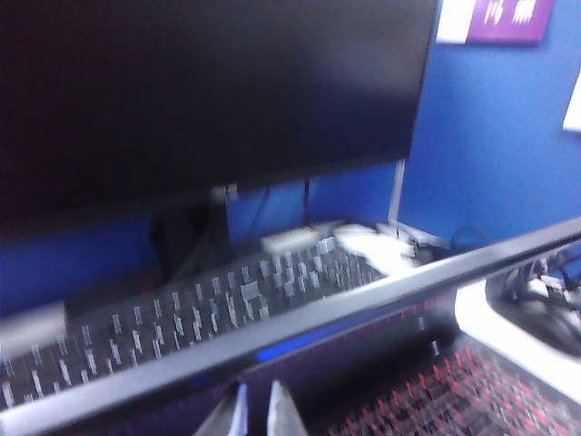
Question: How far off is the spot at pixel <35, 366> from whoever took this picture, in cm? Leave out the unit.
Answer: 32.1

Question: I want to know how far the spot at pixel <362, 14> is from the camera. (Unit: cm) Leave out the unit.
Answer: 43.7

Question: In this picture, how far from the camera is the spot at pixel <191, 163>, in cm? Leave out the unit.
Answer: 36.7

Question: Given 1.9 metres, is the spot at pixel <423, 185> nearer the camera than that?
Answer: yes

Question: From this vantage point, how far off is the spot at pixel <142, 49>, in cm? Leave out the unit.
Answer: 30.5

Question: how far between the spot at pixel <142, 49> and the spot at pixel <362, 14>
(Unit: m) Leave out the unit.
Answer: 0.244

